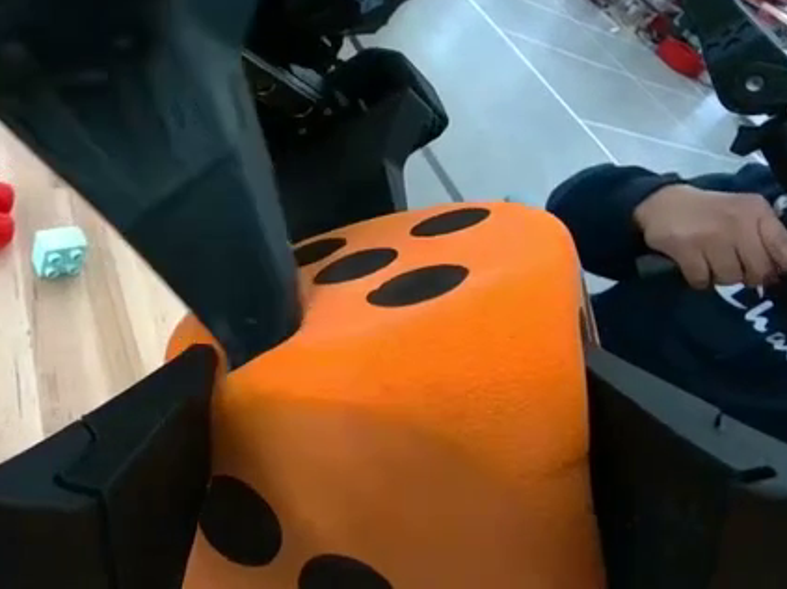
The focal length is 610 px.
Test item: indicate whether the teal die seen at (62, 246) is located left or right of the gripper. Left.
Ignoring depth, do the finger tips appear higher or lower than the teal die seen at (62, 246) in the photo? Lower.
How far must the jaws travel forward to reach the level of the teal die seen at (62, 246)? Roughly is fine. 32 cm.
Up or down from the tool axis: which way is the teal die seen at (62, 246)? Down.
